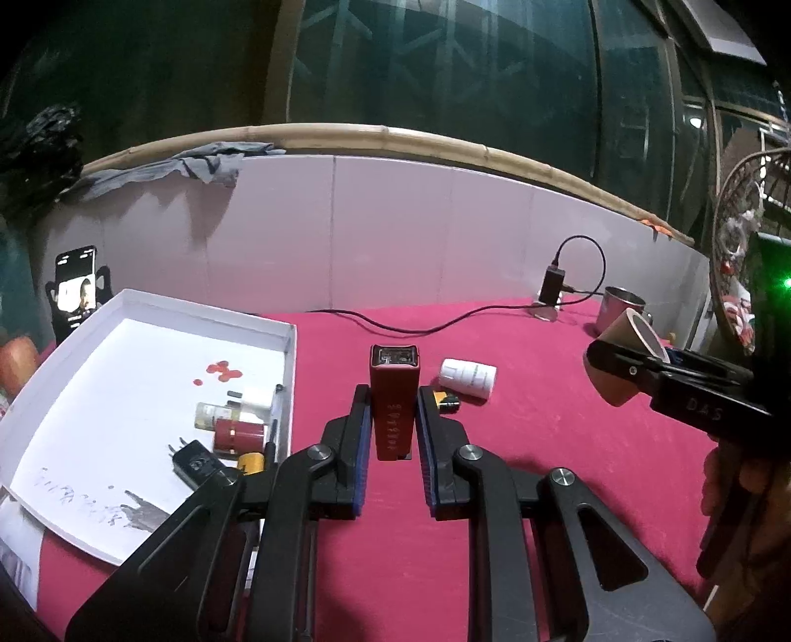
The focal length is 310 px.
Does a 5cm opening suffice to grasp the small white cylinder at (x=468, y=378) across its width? Yep
